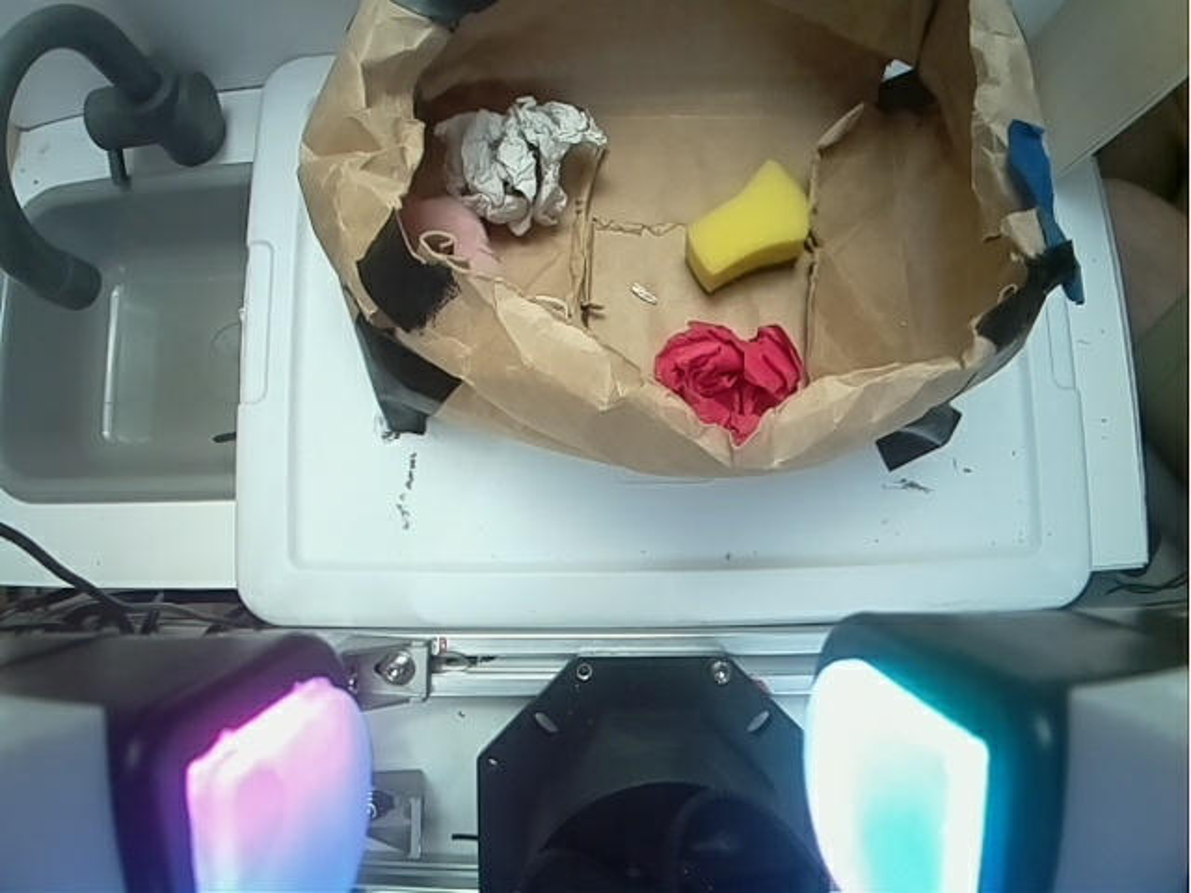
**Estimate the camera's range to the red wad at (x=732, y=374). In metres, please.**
0.254 m

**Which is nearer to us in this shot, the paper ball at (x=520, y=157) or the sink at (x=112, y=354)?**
The paper ball

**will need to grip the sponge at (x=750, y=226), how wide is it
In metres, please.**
0.036 m

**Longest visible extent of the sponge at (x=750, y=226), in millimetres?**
59 mm

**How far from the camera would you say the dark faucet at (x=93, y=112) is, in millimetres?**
287 mm

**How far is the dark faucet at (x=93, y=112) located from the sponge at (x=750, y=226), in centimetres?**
33.2 cm

